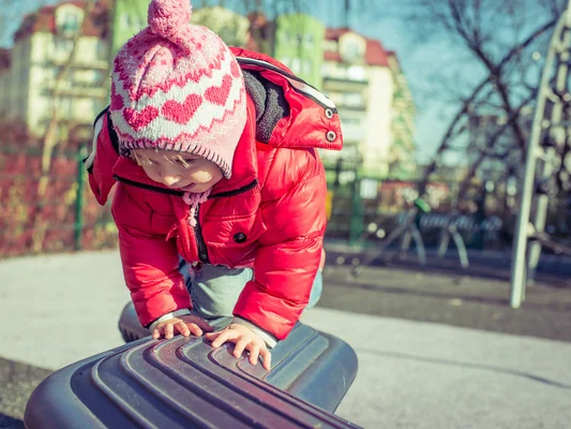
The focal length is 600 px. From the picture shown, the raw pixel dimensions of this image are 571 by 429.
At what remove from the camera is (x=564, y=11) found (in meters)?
5.51

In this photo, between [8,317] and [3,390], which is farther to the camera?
[8,317]

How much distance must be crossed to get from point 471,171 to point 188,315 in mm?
8198

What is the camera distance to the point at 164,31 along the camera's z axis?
52.4 inches

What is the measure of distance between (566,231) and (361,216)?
157 inches

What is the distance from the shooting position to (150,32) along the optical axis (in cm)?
138

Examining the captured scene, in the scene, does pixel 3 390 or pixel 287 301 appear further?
pixel 3 390

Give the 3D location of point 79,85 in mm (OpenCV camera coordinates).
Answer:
(-4269, -2679, 12379)

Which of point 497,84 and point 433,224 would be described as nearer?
point 497,84

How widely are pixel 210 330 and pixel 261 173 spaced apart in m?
0.44

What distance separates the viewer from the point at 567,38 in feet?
19.0

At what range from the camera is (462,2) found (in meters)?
12.0

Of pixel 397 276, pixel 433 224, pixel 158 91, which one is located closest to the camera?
pixel 158 91

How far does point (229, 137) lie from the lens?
1.41m

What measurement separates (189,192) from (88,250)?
6700 millimetres

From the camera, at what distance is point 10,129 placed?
44.9ft

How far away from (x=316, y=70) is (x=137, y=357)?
1819cm

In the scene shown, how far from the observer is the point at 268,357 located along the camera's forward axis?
135cm

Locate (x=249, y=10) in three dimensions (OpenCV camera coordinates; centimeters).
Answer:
(-38, -214, 625)

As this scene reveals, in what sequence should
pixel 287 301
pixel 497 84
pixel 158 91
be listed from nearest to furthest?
1. pixel 158 91
2. pixel 287 301
3. pixel 497 84

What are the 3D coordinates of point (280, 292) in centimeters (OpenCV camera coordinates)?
(-1, 21, 159)

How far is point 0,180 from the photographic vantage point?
650 centimetres

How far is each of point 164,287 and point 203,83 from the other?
2.15 ft
